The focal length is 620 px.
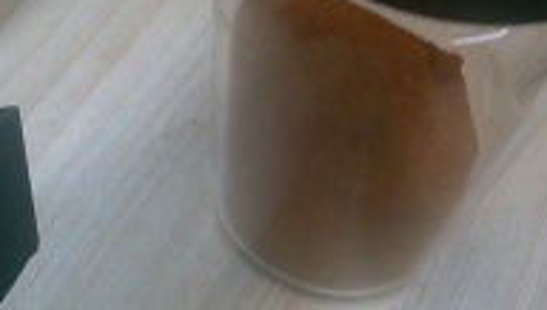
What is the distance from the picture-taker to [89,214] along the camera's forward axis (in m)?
0.150

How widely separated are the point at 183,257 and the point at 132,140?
3.5cm

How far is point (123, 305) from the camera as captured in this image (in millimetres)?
140

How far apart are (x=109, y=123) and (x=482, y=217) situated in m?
0.100

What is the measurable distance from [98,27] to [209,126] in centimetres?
4.8

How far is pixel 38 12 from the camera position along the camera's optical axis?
7.13 inches

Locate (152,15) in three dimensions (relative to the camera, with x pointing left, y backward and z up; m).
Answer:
(0.036, -0.185, 0.042)

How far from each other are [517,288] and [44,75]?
13.5 cm

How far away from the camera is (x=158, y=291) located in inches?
5.58

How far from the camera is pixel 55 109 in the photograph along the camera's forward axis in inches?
6.46

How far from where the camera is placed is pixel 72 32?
179 millimetres

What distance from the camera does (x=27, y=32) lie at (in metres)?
0.177

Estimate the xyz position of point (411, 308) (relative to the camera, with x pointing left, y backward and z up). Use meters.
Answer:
(-0.032, -0.145, -0.036)

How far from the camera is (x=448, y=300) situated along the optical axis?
0.147 meters

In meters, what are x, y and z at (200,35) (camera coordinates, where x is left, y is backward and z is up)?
(0.021, -0.182, 0.036)

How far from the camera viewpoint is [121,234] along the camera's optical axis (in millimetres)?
148

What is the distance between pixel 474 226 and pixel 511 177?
2.0 cm
